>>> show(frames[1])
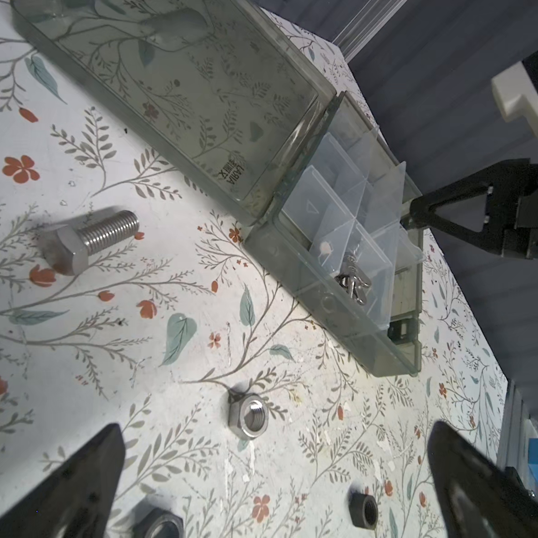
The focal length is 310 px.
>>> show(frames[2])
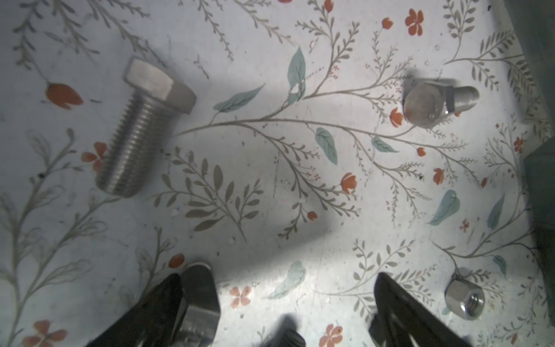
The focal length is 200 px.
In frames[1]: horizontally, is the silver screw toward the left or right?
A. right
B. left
B.
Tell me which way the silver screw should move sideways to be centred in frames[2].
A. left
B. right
A.
